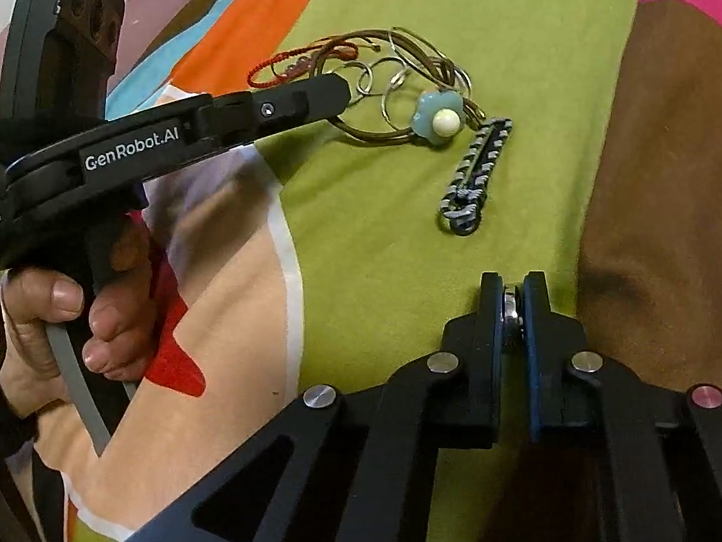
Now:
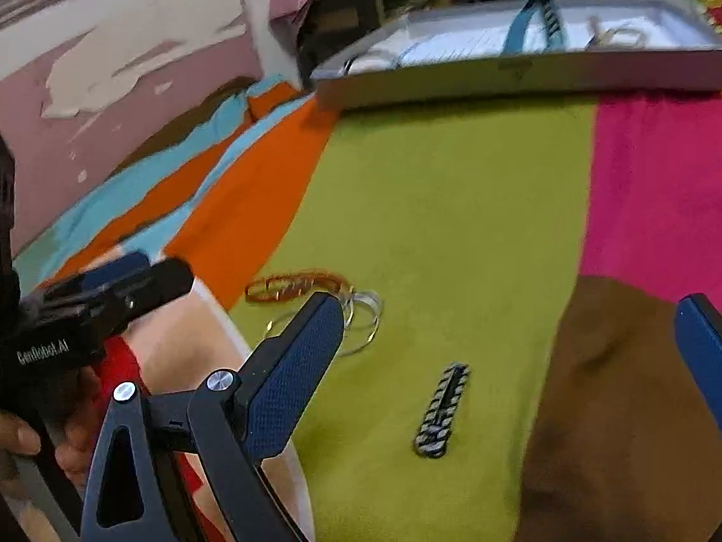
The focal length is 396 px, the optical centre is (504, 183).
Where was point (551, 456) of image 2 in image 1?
[620, 216]
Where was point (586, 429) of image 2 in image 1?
[666, 179]
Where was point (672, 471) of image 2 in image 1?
out of view
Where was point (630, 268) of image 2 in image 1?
[700, 2]
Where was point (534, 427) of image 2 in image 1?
[596, 177]
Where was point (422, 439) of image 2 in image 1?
[448, 205]
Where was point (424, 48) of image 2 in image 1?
out of view
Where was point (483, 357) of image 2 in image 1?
[527, 101]
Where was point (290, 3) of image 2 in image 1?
out of view
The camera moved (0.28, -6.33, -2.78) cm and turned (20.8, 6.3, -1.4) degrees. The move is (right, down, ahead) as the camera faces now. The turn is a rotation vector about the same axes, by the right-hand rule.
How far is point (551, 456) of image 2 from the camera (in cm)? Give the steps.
In image 1: (620, 216)
Lens distortion: too large to triangulate
Depth by eye ≈ 13.9 cm
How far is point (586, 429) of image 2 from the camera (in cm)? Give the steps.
In image 1: (666, 179)
Lens distortion: too large to triangulate
Depth by eye ≈ 14.5 cm
